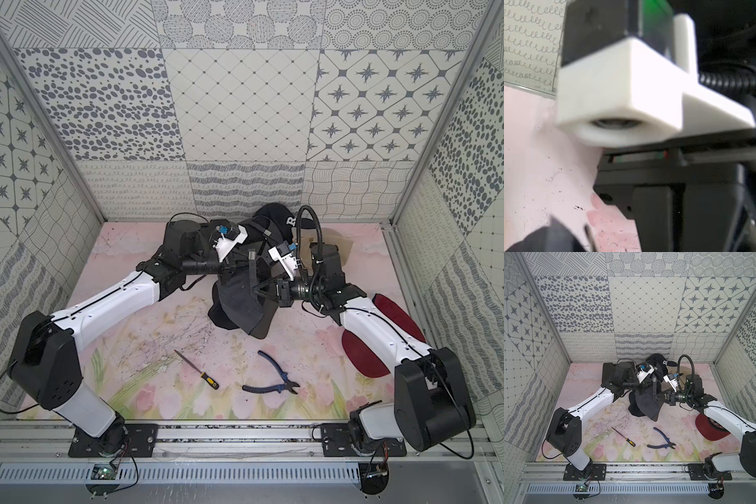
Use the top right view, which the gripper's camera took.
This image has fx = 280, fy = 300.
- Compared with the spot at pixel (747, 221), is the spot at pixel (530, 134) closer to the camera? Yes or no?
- No
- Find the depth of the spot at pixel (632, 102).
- 78 mm
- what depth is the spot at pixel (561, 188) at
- 443 mm
